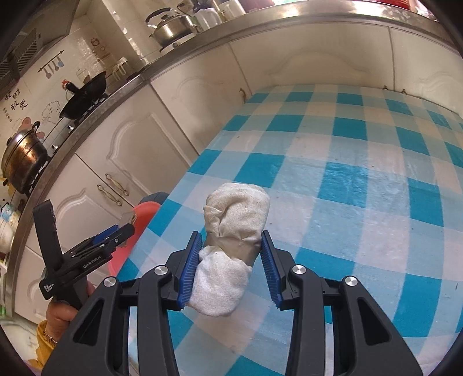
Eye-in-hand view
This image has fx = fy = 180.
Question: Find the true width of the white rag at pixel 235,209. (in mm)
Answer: 35 millimeters

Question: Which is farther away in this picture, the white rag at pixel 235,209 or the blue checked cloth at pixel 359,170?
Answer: The more distant is the blue checked cloth.

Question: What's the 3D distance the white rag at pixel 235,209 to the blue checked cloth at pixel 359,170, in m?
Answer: The distance is about 0.160 meters.

